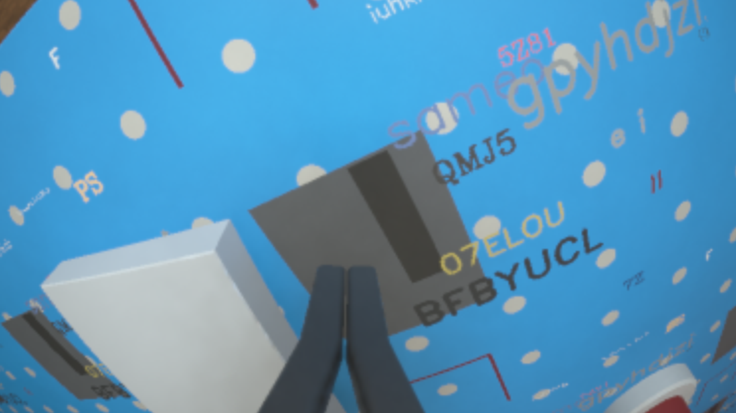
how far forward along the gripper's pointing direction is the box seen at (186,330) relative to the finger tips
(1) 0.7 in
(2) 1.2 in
1
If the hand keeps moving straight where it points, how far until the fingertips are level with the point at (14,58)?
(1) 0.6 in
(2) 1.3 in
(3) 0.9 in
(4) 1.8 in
2
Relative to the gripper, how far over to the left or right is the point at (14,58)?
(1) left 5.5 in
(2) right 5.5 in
1
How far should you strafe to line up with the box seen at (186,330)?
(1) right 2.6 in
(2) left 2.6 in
2
